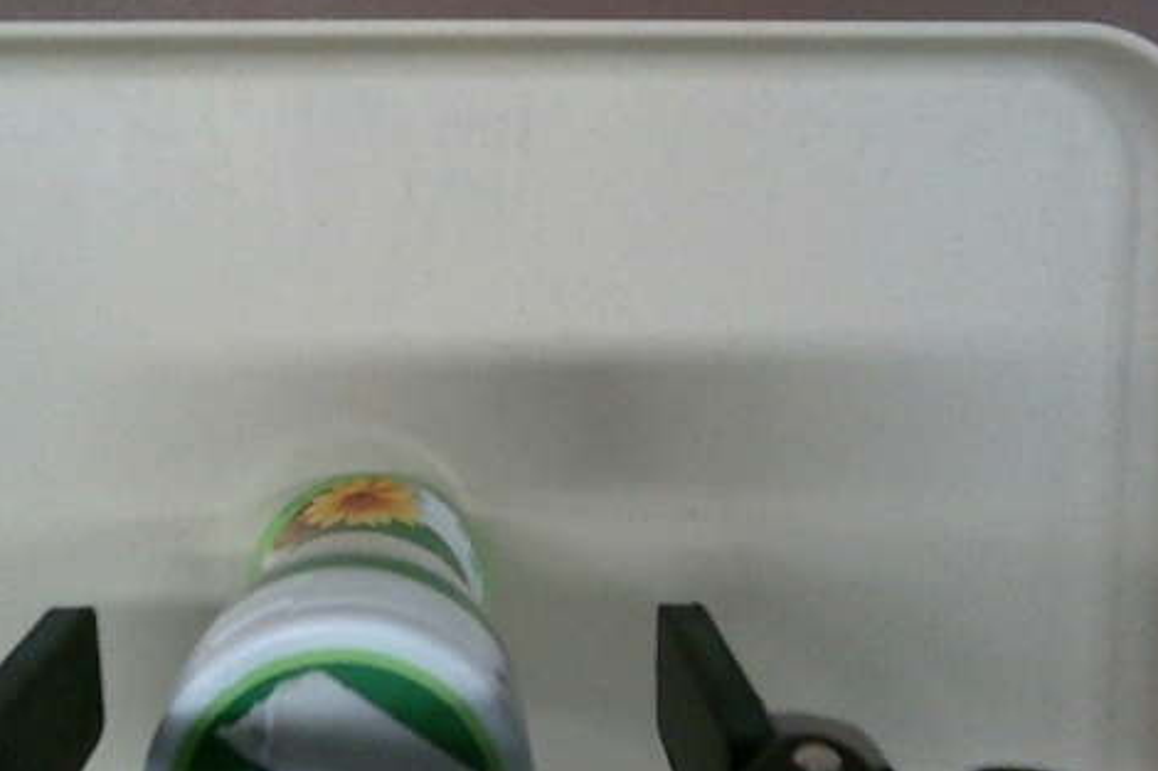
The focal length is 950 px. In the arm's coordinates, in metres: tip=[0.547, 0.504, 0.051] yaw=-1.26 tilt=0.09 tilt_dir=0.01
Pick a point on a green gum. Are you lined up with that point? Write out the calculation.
Green gum: at (346, 705)
Going straight down, the gripper lands at: (382, 613)
Gap right in the picture ≈ -0.004 m
Gap up in the picture ≈ -0.002 m
Picture right, in the arm's axes = (cos(yaw), sin(yaw)) = (cos(-1.26), sin(-1.26)) = (0.306, -0.952)
Picture up, in the arm's axes = (-sin(yaw), cos(yaw)) = (0.952, 0.306)
Move = gap right × picture right + gap up × picture up = -0.004 × (0.306, -0.952) + (-0.002) × (0.952, 0.306) = (-0.003, 0.003) m
New position = tip + move = (0.547, 0.504) + (-0.003, 0.003) = (0.544, 0.507) m
Distance to move = √((-0.003)² + 0.003²) = 0.004 m
Lined up (within 0.02 m)? 0.004 < 0.02, so yes
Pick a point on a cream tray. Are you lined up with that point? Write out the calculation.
Cream tray: at (629, 262)
Going straight down, the gripper lands at: (382, 613)
Gap right in the picture ≈ 0.053 m
Gap up in the picture ≈ 0.055 m
Picture right, in the arm's axes = (cos(yaw), sin(yaw)) = (cos(-1.26), sin(-1.26)) = (0.306, -0.952)
Picture up, in the arm's axes = (-sin(yaw), cos(yaw)) = (0.952, 0.306)
Move = gap right × picture right + gap up × picture up = 0.053 × (0.306, -0.952) + 0.055 × (0.952, 0.306) = (0.069, -0.034) m
New position = tip + move = (0.547, 0.504) + (0.069, -0.034) = (0.616, 0.470) m
Distance to move = √(0.069² + (-0.034)²) = 0.077 m
Lined up (within 0.02 m)? 0.077 ≥ 0.02, so no
